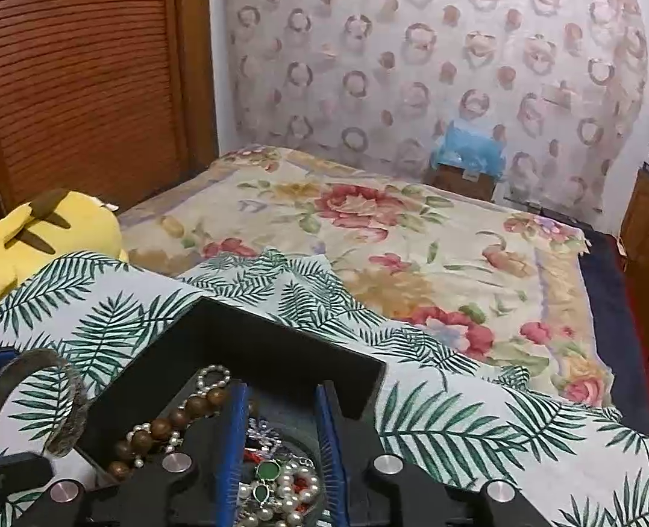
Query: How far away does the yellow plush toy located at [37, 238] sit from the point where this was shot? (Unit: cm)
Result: Somewhere near 54.1 centimetres.
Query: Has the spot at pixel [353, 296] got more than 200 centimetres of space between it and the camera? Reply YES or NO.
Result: NO
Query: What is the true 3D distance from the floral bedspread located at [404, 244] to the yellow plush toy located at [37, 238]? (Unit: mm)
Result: ~856 millimetres
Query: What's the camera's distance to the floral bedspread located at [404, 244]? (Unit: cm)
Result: Estimated at 96.7 centimetres.
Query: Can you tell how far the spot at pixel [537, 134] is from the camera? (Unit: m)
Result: 1.611 metres from the camera.
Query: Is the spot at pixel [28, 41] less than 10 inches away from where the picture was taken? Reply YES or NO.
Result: NO
